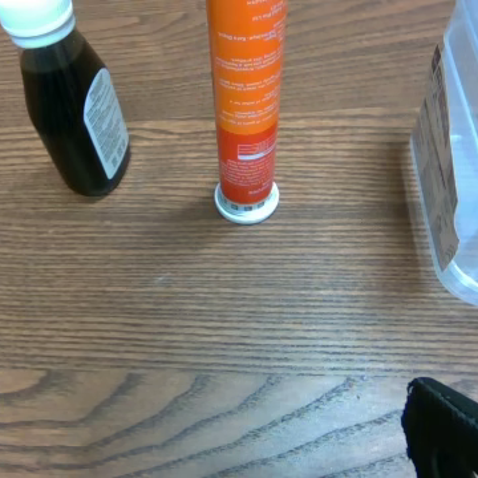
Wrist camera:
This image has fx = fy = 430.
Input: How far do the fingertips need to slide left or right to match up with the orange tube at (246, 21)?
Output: Right: 1.6 cm
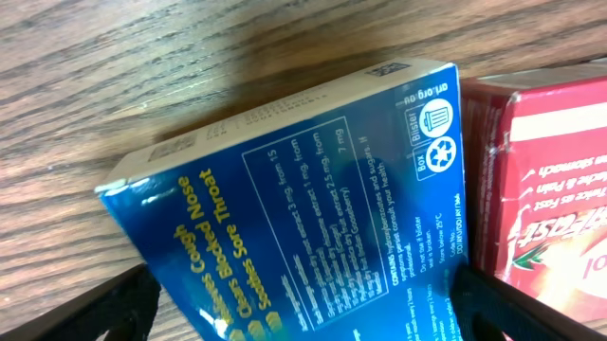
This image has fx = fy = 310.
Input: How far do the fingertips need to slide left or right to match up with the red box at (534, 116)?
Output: Right: 5.4 cm
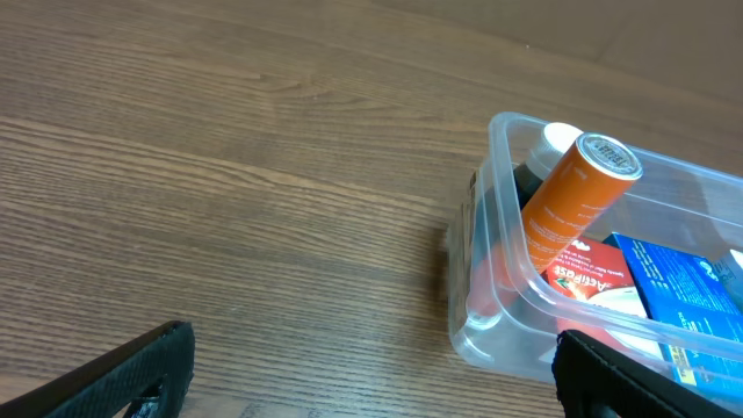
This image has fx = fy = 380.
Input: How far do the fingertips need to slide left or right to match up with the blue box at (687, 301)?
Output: Right: 21.4 cm
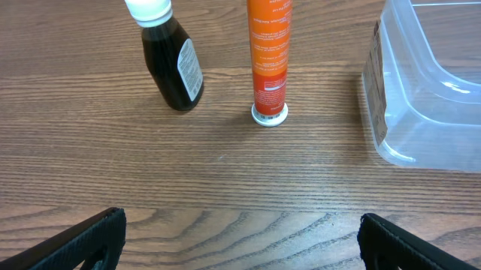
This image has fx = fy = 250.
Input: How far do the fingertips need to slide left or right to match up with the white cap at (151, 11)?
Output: Left: 6.2 cm
